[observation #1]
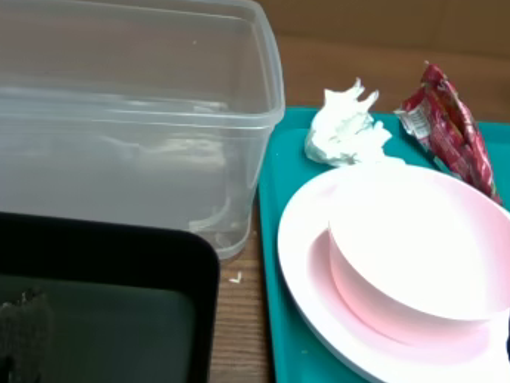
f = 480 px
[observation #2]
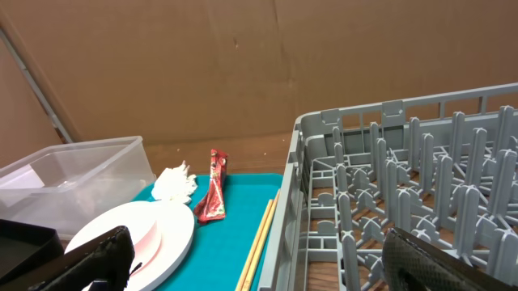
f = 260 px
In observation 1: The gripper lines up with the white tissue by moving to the right.
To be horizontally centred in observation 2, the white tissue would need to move right.
